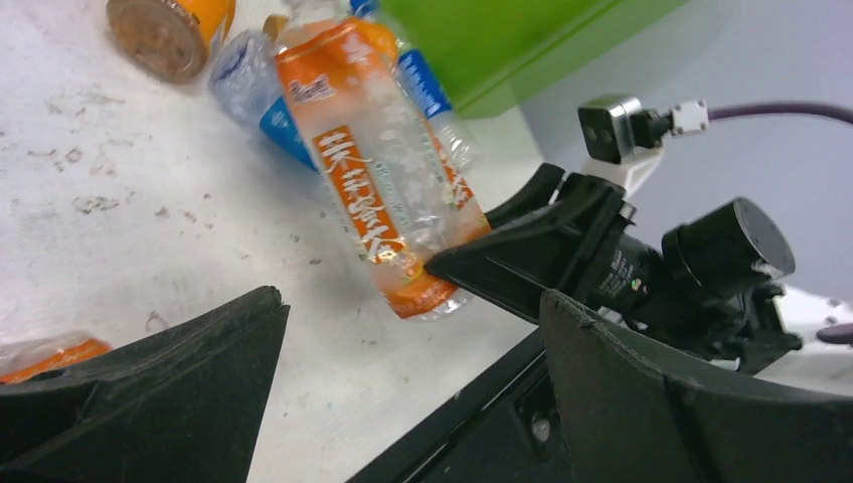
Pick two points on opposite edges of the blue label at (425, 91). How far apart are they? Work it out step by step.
True size ≈ 7.4 cm
Edges: (403, 54), (439, 113)
Size in pixels = √((439 − 403)² + (113 − 54)²) = 69 px
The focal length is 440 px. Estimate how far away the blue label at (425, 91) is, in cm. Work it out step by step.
Depth = focal length × true size / size in pixels = 440 × 7.4 / 69 = 47.2 cm
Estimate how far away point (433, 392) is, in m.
0.39
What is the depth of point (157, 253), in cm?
27.1
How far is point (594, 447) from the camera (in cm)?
9.9
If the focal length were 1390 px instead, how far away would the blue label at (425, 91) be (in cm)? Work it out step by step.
Depth = focal length × true size / size in pixels = 1390 × 7.4 / 69 = 149.1 cm
